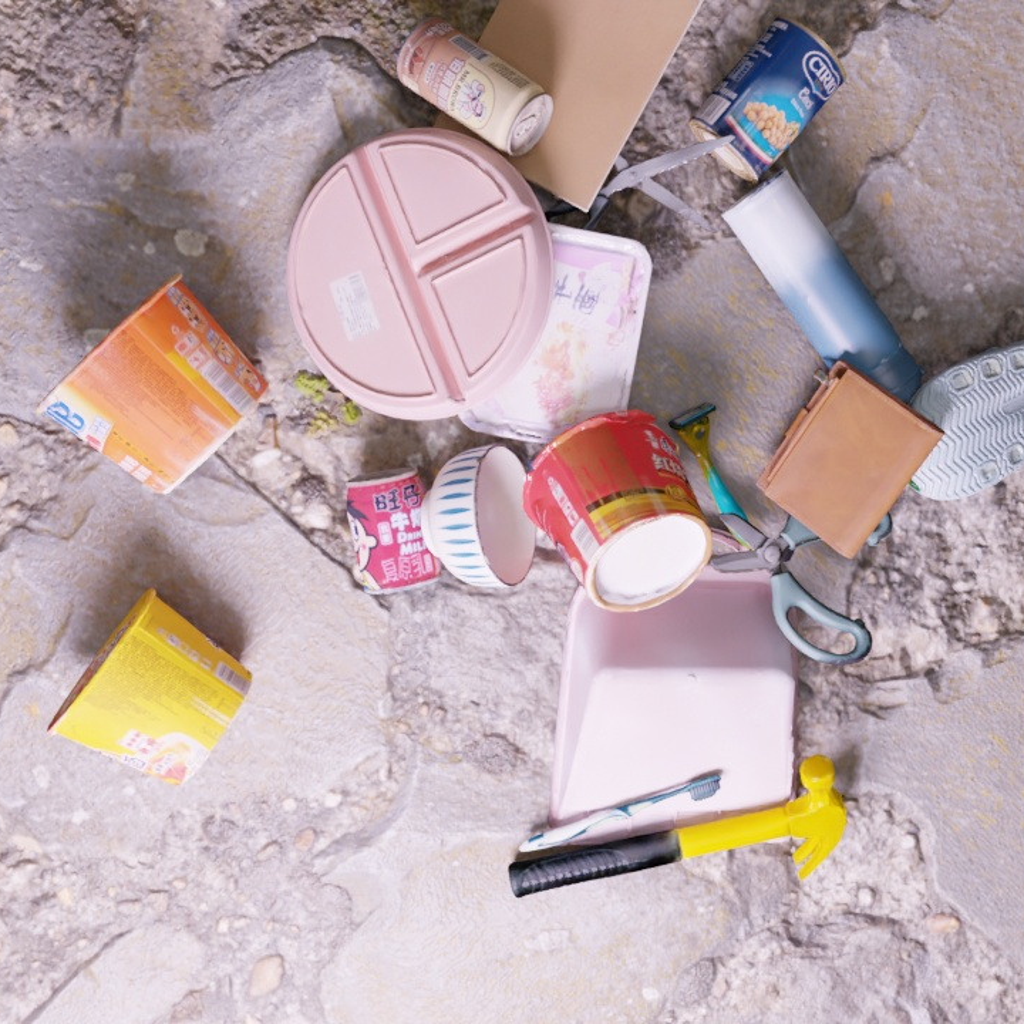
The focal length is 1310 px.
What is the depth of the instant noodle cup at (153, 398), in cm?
100.8
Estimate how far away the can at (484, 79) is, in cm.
101.6
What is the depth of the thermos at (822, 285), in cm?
108.0
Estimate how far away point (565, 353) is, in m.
1.037
